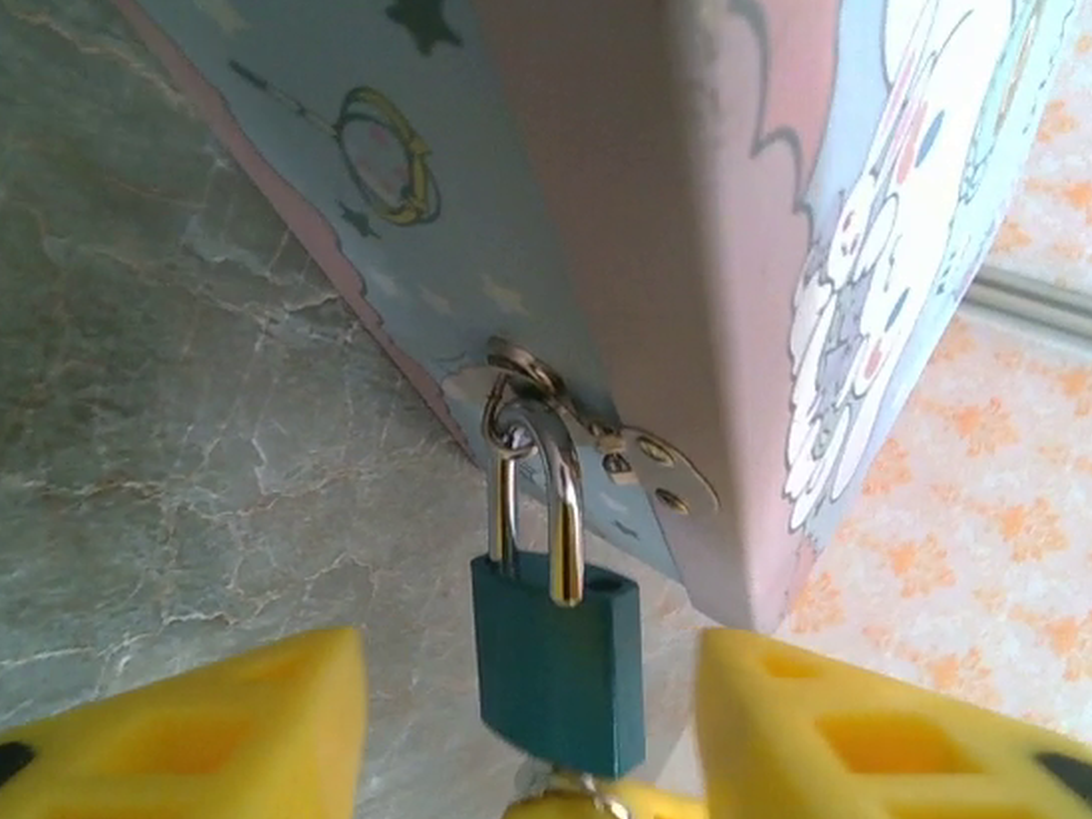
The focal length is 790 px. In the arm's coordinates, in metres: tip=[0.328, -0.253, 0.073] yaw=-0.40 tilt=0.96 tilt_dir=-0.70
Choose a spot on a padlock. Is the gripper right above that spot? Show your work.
Padlock: at (558, 662)
Going straight down, the gripper lands at: (217, 458)
Error right in the picture ≈ 0.005 m
Error up in the picture ≈ -0.005 m
Picture right, in the arm's axes = (cos(yaw), sin(yaw)) = (cos(-0.40), sin(-0.40)) = (0.921, -0.389)
Picture up, in the arm's axes = (-sin(yaw), cos(yaw)) = (0.389, 0.921)
Move = error right * picture right + error up * picture up = 0.005 * (0.921, -0.389) + (-0.005) * (0.389, 0.921) = (0.003, -0.007) m
Goal = tip + move = (0.328, -0.253) + (0.003, -0.007) = (0.331, -0.260) m
Distance to move = sqrt(0.003^2 + (-0.007)^2) = 0.008 m
Lined up (within 0.02 m)? 0.008 < 0.02, so yes
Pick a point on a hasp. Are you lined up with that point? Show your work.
Hasp: at (648, 467)
Going straight down, the gripper lands at: (217, 458)
Error right in the picture ≈ 0.025 m
Error up in the picture ≈ 0.014 m
Picture right, in the arm's axes = (cos(yaw), sin(yaw)) = (cos(-0.40), sin(-0.40)) = (0.921, -0.389)
Picture up, in the arm's axes = (-sin(yaw), cos(yaw)) = (0.389, 0.921)
Move = error right * picture right + error up * picture up = 0.025 * (0.921, -0.389) + 0.014 * (0.389, 0.921) = (0.028, 0.003) m
Goal = tip + move = (0.328, -0.253) + (0.028, 0.003) = (0.356, -0.250) m
Distance to move = sqrt(0.028^2 + 0.003^2) = 0.028 m
Lined up (within 0.02 m)? 0.028 >= 0.02, so no
